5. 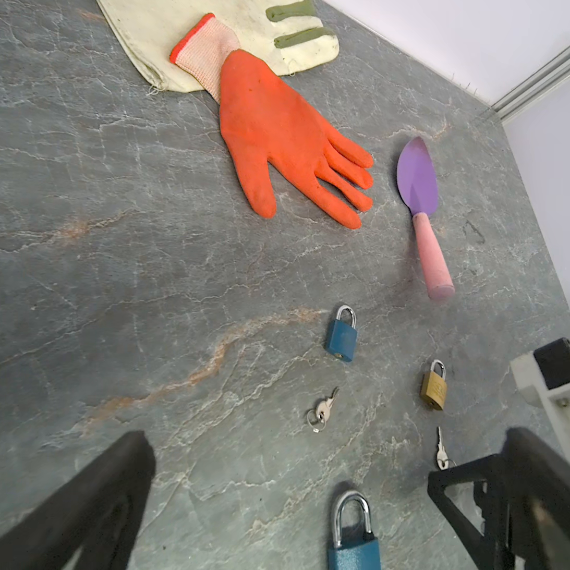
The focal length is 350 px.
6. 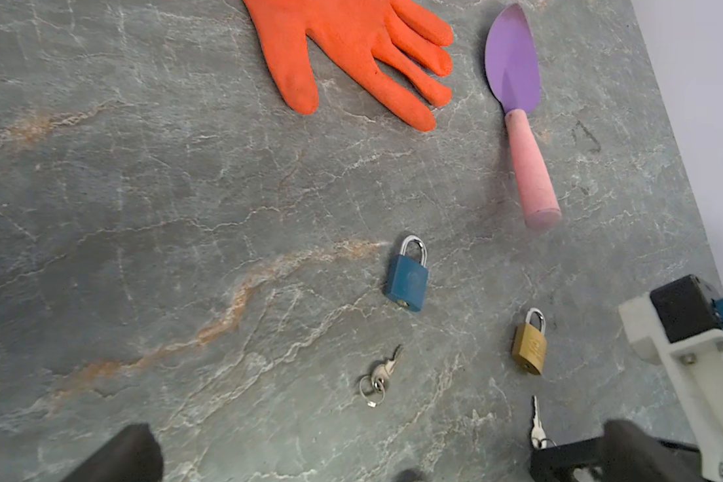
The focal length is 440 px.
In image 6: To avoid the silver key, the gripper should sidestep left.
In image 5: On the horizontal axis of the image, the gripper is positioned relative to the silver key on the left.
